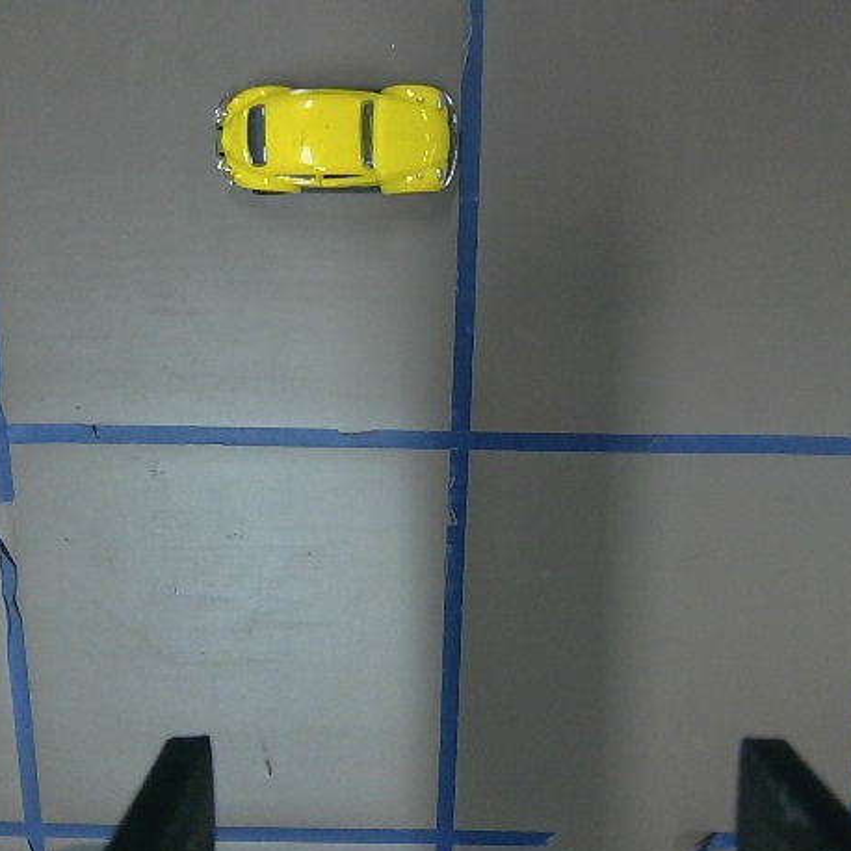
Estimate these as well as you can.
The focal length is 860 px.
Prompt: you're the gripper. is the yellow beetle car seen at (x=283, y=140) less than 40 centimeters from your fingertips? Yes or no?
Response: Yes.

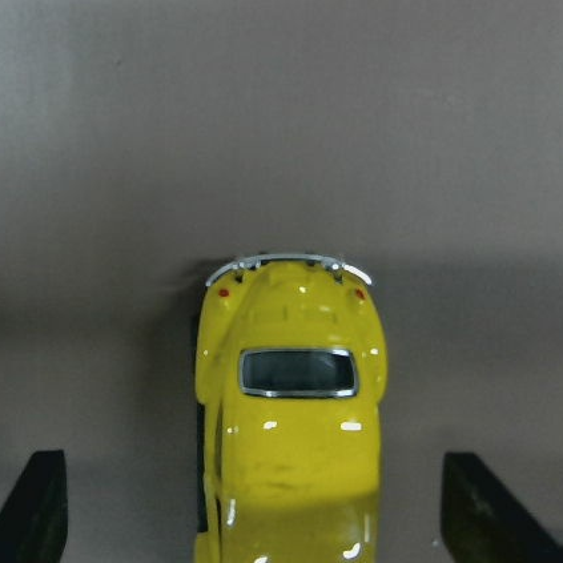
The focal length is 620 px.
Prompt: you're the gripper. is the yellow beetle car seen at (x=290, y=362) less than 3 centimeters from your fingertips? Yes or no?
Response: No.

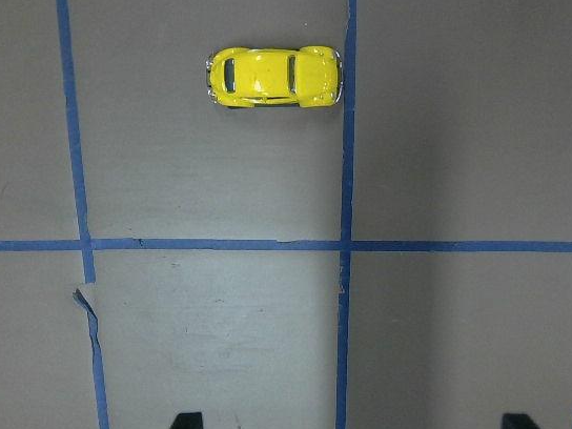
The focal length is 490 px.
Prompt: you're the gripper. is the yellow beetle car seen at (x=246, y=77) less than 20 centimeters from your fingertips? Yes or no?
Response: No.

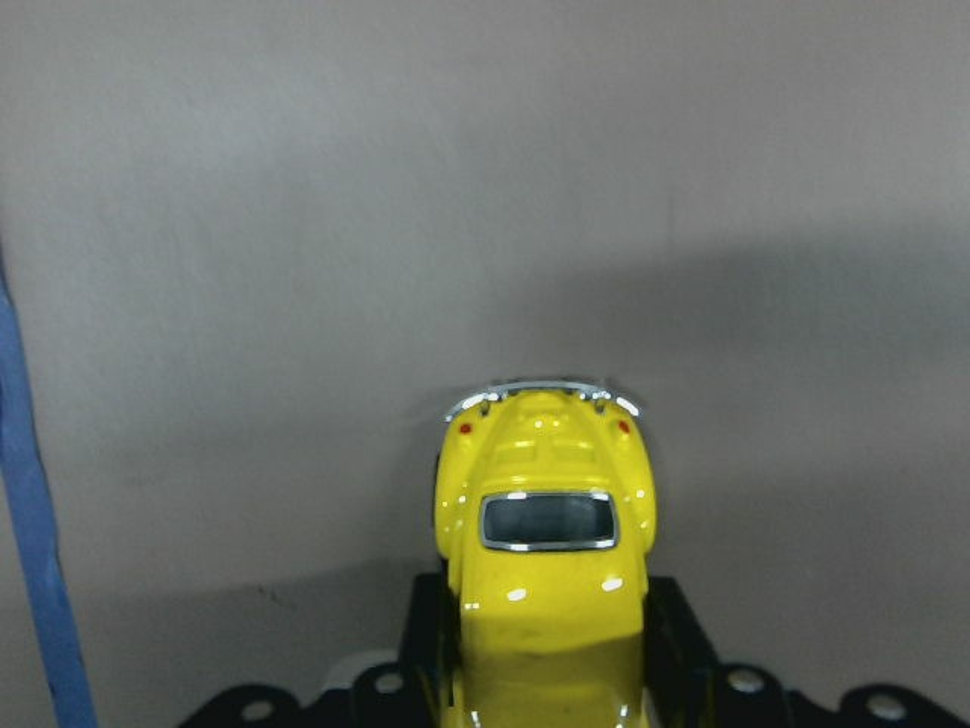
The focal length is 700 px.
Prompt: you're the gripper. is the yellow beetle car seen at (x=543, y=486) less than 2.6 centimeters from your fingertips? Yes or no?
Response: No.

